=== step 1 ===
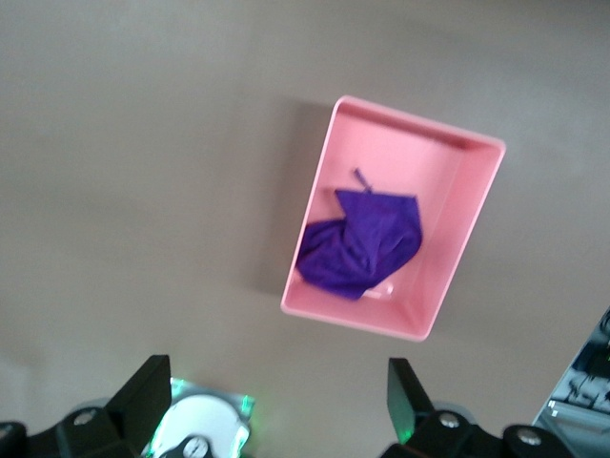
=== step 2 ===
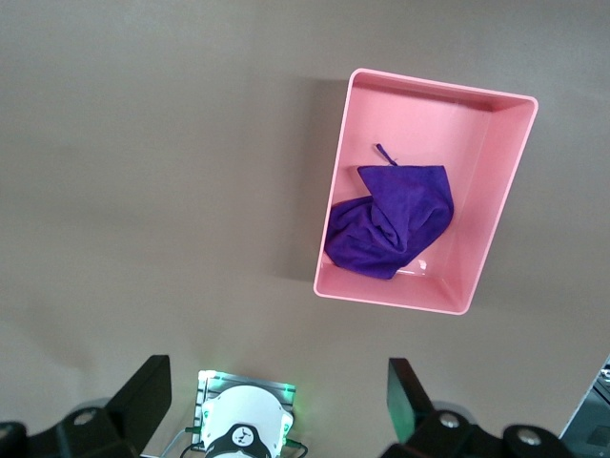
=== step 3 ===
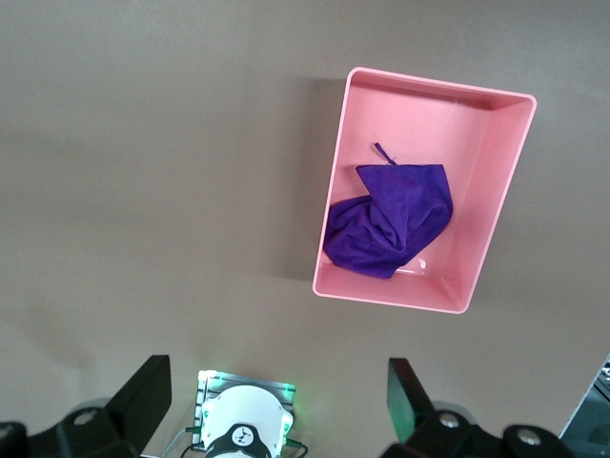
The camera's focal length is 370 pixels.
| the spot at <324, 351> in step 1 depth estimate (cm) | 70.8 |
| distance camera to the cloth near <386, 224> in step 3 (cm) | 55.8 |
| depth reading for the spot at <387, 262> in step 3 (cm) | 61.0 |
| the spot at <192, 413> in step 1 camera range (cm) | 69.7 |
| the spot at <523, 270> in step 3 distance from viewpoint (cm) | 64.7 |
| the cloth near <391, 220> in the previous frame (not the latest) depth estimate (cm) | 55.2 |
